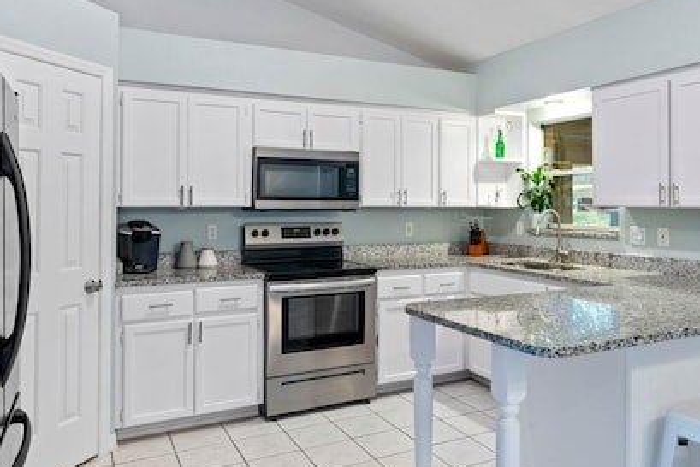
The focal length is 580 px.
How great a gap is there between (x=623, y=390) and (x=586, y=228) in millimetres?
2217

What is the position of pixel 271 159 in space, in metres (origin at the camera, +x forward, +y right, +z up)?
(3.81, -0.50, 0.48)

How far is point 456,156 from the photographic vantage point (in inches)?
172

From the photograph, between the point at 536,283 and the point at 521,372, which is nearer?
the point at 521,372

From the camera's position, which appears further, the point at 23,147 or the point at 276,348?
the point at 276,348

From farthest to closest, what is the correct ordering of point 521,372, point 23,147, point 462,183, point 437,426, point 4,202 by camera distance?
point 462,183
point 437,426
point 23,147
point 521,372
point 4,202

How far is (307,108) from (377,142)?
0.57 m

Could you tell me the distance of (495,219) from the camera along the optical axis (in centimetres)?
482

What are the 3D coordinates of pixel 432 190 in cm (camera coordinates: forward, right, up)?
(433, 63, 33)

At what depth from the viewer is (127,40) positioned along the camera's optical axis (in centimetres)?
343

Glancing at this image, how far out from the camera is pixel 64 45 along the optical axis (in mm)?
2858

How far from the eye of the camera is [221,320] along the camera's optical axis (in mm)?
3460

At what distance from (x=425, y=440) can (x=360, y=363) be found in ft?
4.97

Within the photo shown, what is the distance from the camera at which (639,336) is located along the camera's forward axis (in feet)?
5.66

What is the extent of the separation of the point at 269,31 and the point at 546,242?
2585 mm

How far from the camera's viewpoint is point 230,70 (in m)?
3.70

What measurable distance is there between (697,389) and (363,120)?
2718 millimetres

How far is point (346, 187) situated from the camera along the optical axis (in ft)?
13.1

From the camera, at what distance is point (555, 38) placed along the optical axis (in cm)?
363

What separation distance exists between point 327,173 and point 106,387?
1.83 metres

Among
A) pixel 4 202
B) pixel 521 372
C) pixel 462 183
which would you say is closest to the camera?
pixel 4 202

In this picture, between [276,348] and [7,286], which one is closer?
[7,286]

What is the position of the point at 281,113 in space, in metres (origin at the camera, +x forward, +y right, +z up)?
(3.86, -0.45, 0.80)
